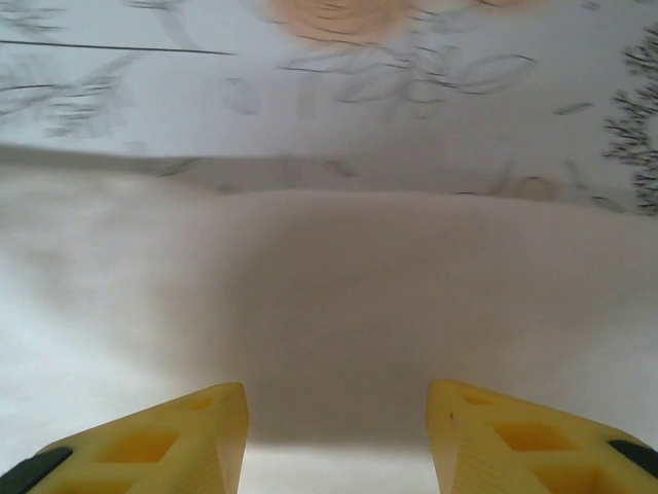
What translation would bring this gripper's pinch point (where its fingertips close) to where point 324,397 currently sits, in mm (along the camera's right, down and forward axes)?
(-3, 4, 13)

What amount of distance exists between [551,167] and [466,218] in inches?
1.00

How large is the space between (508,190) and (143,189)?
9.5 centimetres

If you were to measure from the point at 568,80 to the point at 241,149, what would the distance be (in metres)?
0.085

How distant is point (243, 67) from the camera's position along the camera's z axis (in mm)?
103

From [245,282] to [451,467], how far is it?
0.208 ft

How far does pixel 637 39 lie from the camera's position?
3.94 inches

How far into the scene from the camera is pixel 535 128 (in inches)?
4.00

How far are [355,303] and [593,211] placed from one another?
66 mm

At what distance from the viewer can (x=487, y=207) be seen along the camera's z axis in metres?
0.103

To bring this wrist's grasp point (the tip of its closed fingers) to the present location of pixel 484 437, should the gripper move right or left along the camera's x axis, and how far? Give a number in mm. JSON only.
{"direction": "right", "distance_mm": 24}

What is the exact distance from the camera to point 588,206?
0.102 m

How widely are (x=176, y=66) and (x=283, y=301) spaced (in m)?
0.067

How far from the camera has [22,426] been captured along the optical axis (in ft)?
0.357

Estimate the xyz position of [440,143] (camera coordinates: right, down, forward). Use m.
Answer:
(0.028, -0.026, 0.103)

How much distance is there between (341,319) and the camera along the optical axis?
10.5 cm

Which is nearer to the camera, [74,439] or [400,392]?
[74,439]

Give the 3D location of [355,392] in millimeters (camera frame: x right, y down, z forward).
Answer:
(6, 38, 106)

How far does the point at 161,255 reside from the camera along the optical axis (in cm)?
10.6

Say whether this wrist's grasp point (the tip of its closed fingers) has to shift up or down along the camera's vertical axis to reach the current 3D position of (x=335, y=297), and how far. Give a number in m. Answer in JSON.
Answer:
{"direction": "up", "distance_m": 0.022}

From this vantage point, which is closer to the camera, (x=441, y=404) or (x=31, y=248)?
(x=441, y=404)

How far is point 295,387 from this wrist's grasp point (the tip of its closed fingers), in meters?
0.017

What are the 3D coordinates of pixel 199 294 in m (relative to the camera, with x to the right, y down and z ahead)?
(-0.035, 0.013, 0.106)

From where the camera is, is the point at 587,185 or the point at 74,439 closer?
the point at 74,439

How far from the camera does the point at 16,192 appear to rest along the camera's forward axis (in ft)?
0.349
